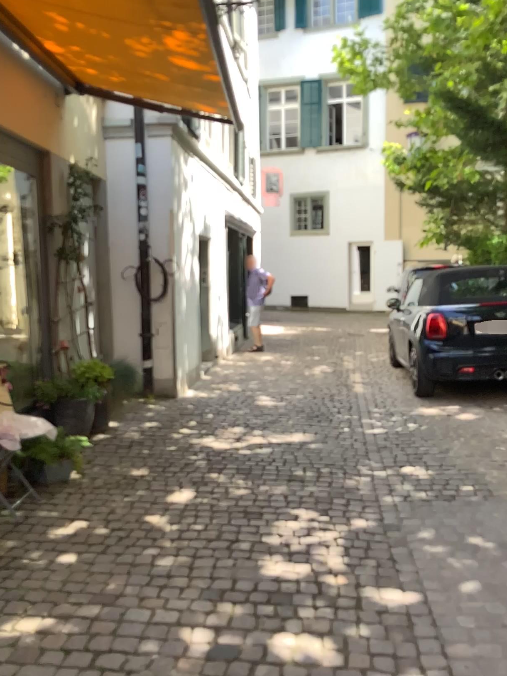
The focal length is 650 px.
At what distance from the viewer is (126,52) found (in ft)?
14.0

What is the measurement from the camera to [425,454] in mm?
4883

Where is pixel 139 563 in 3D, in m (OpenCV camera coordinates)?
(-0.54, 1.07, 3.13)

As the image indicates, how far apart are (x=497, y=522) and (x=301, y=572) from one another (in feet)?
4.07

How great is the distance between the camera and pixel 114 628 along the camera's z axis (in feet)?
8.39

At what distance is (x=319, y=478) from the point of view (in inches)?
173

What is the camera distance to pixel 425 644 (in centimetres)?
244

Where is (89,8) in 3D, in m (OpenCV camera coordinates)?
(-0.90, -1.80, 3.59)

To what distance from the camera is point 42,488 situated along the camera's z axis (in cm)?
412

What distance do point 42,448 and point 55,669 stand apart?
2.14m

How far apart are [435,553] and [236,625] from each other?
1156 millimetres

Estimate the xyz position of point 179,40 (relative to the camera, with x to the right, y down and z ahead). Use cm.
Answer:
(-42, -170, 374)

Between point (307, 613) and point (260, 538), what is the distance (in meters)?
0.76

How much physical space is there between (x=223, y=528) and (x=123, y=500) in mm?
741

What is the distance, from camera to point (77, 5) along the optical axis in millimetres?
3577

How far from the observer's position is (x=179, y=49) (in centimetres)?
391

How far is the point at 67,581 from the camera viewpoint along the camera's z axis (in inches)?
116
